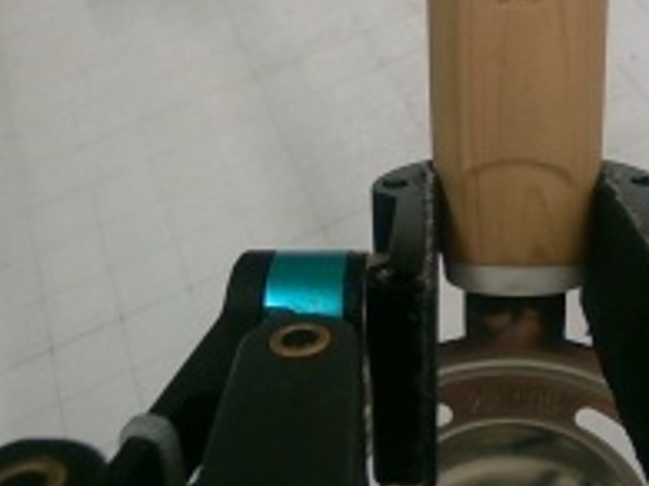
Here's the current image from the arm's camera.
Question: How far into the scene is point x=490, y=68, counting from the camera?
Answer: approx. 9.3 centimeters

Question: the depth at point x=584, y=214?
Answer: approx. 9.9 centimeters

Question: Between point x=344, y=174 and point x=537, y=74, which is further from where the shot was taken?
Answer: point x=344, y=174

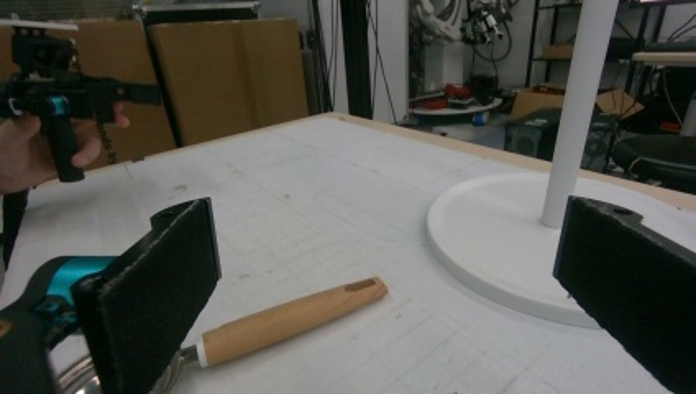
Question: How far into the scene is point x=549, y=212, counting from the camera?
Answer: approx. 28.6 centimeters

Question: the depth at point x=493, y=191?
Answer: approx. 35.0 centimeters

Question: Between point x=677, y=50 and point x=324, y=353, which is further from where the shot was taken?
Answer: point x=677, y=50

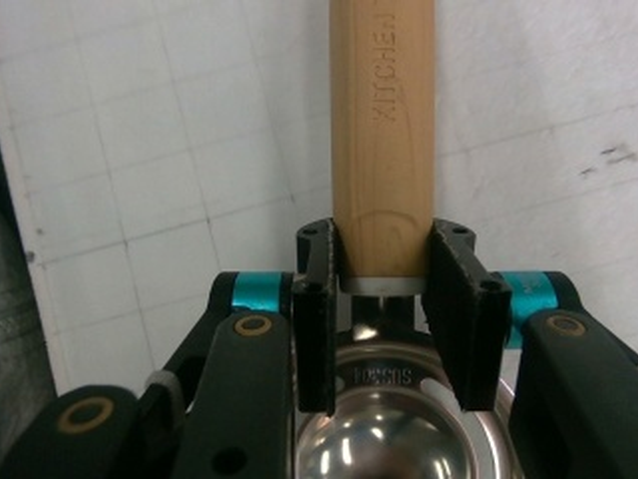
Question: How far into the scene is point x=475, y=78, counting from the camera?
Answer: approx. 11.5 centimeters

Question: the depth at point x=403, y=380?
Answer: approx. 8.3 centimeters

